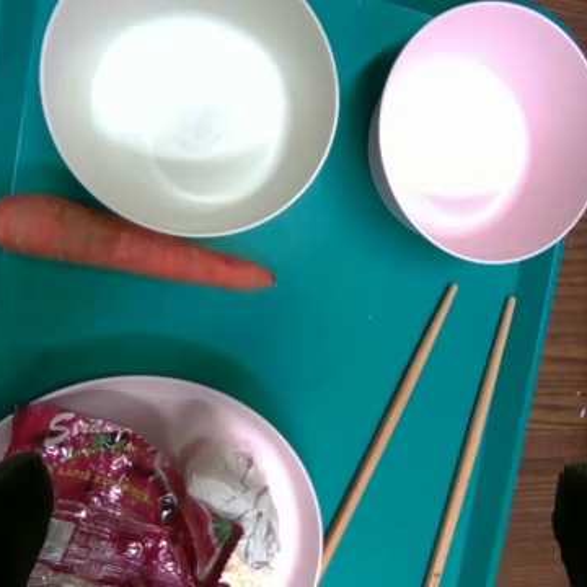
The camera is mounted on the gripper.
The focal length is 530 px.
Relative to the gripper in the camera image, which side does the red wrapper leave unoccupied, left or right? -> Right
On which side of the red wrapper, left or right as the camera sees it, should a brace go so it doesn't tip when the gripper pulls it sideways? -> Right
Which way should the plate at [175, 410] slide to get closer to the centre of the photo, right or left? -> Right
